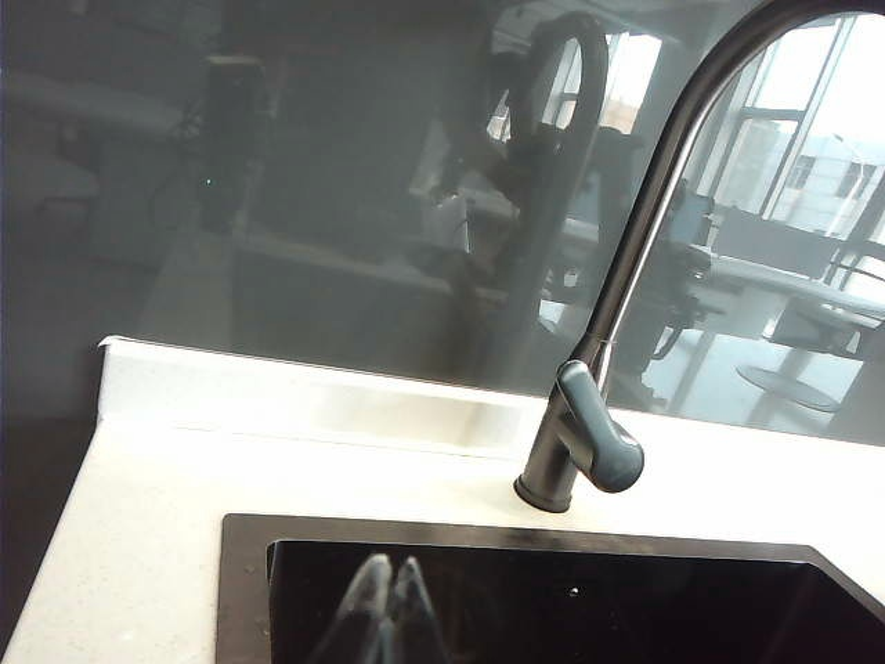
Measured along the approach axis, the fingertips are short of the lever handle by 265mm.
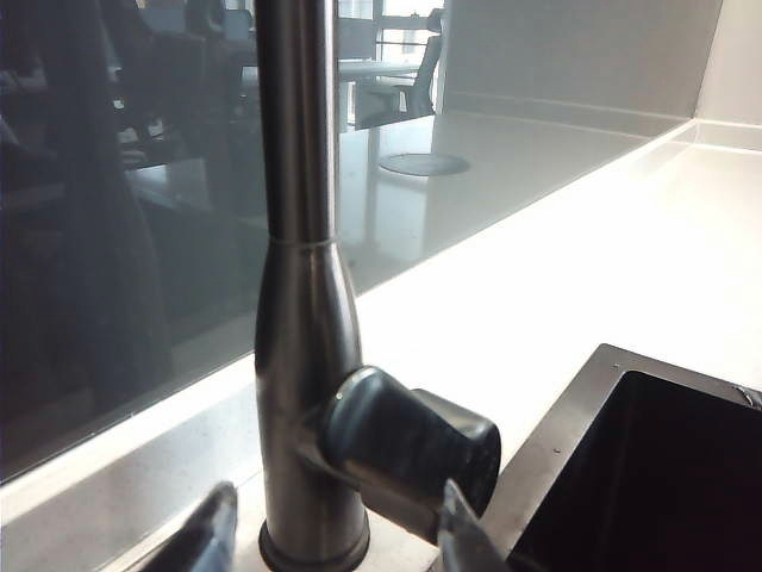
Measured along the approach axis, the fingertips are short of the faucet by 53mm.
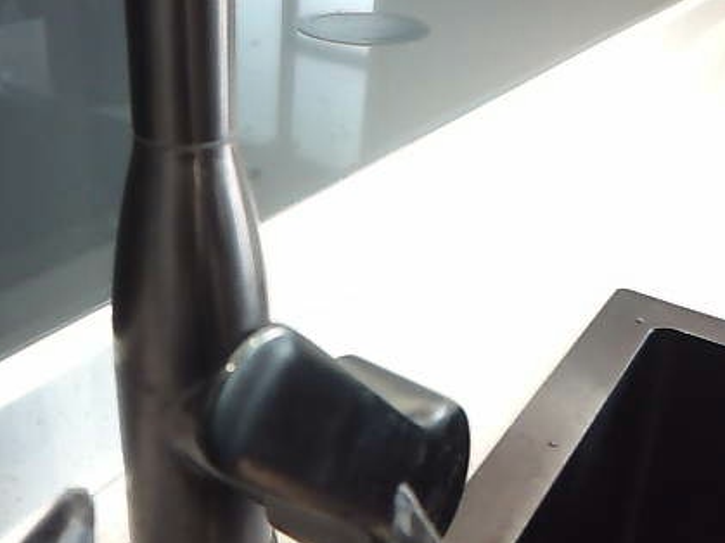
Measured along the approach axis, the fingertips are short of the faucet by 50mm.
